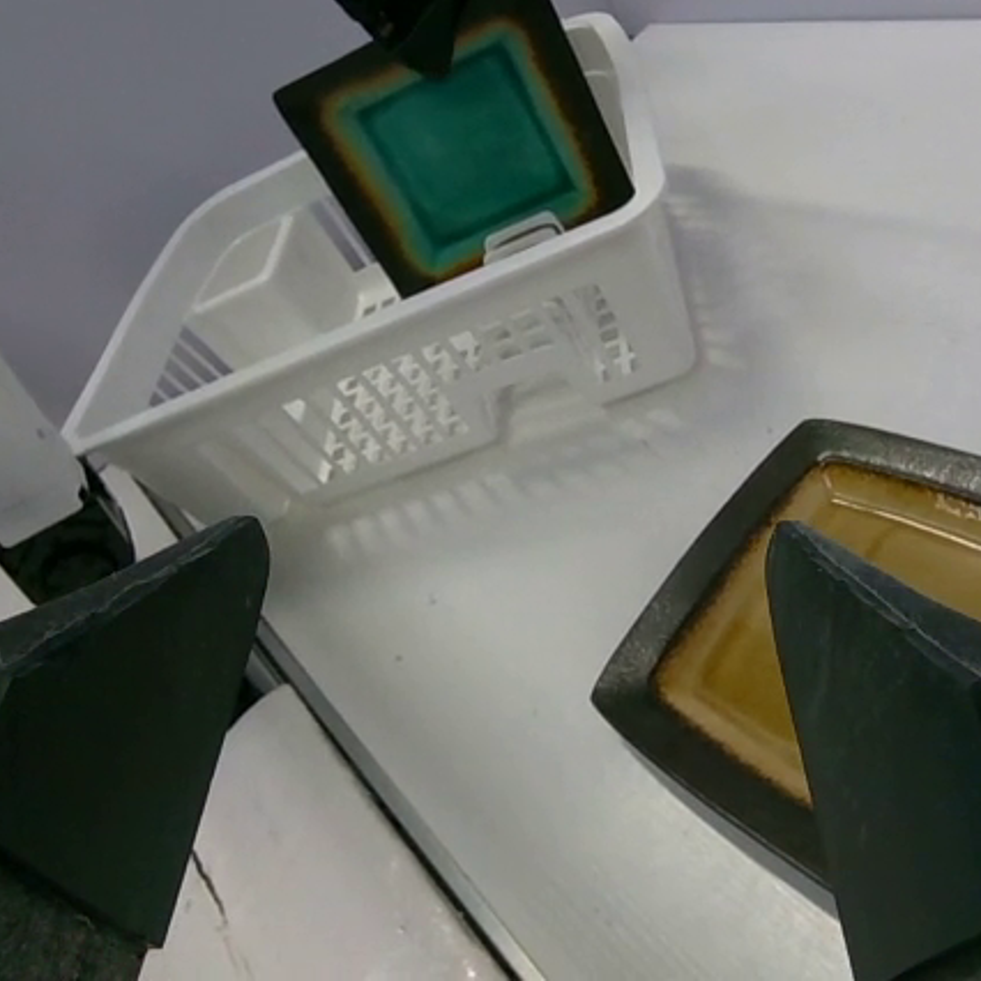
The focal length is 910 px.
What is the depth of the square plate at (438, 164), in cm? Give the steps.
Physical size ≈ 20.2 cm
Edge pixels: (339, 199), (584, 77)
Size in pixels = √((584 − 339)² + (199 − 77)²) = 274 px
Depth = focal length × physical size / size in pixels = 910 × 20.2 / 274 = 67.1 cm
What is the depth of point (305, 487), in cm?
61.8
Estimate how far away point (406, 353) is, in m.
0.525
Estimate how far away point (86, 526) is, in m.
0.518
